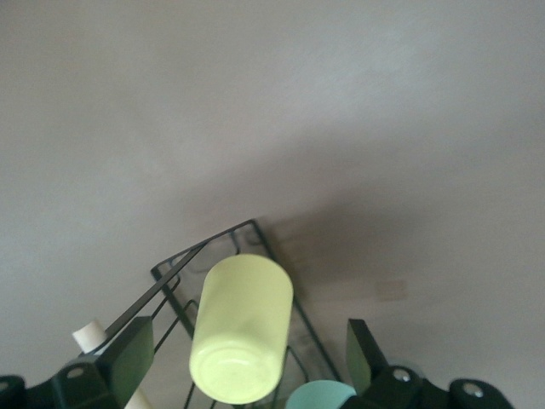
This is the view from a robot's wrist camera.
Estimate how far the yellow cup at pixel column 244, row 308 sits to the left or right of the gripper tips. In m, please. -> 0.006 m left
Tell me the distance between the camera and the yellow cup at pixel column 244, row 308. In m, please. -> 0.190 m
